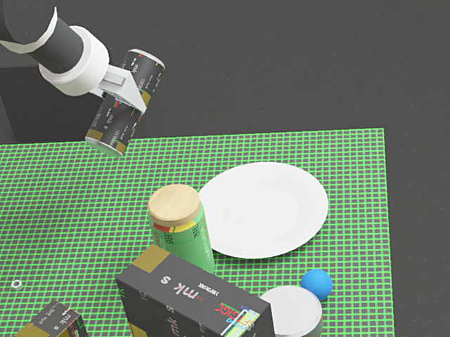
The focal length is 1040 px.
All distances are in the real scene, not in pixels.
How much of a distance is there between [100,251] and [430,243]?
138.5 centimetres

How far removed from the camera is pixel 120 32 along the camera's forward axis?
3514 mm

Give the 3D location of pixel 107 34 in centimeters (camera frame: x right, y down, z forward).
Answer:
(-39.7, -45.4, 351.4)

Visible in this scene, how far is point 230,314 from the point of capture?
1028mm

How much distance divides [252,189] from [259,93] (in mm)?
1719

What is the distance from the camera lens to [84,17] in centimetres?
361.2

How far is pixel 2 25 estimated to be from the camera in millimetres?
1040

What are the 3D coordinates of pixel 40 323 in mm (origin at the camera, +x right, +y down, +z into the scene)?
(-194, 163, 1088)

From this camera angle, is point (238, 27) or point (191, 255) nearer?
point (191, 255)

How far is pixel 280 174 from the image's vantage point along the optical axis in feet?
4.834

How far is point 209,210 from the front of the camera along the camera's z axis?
1439 millimetres

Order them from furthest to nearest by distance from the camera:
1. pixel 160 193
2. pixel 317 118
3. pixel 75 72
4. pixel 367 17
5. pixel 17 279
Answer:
pixel 367 17
pixel 317 118
pixel 17 279
pixel 160 193
pixel 75 72

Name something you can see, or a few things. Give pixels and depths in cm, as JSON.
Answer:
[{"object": "jar", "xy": [181, 225], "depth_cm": 126.9}, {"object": "can", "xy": [294, 312], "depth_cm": 125.2}]

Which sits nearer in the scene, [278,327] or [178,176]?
[278,327]

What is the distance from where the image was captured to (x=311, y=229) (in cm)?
138.2

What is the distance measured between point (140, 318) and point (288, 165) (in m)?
0.447

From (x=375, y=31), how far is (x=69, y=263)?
212.5 cm

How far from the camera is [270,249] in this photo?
136.5 cm
